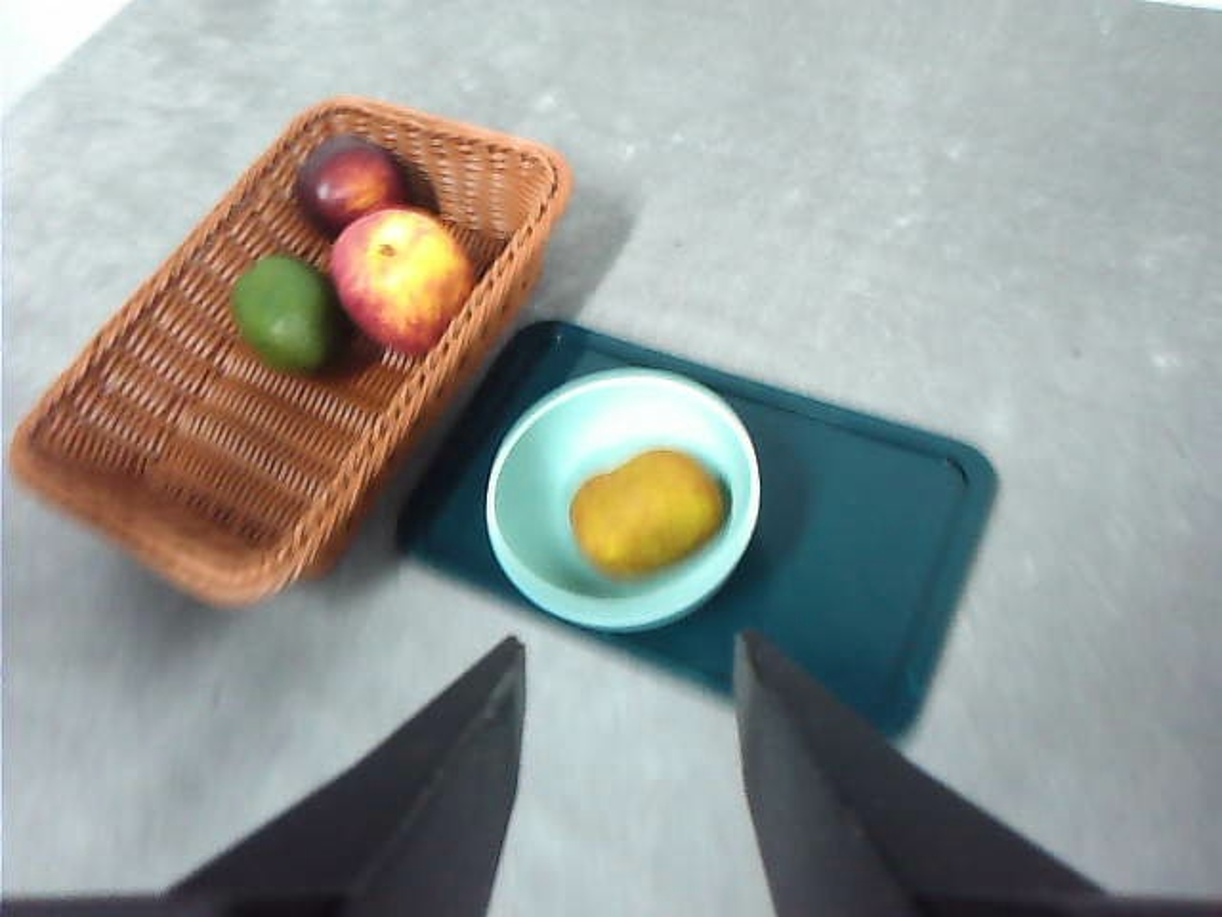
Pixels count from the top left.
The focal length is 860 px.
Suppose two grippers wait at opposite side edges of the image. Which one, left or right, has the shorter reach to the dark tray located at <850, 574>?

right

A case fits the brownish-yellow fruit located at <642, 514> snugly. Would there be room to spare if the bowl located at <613, 415> were put in it instead?

no

If the arm's fingers were set just wide enough for the brownish-yellow fruit located at <642, 514>, would they be too narrow for the bowl located at <613, 415>?

yes

One statement says the dark tray located at <850, 574> is right of the image centre; another says it is left. Which should be accepted, the second or the first?

the first

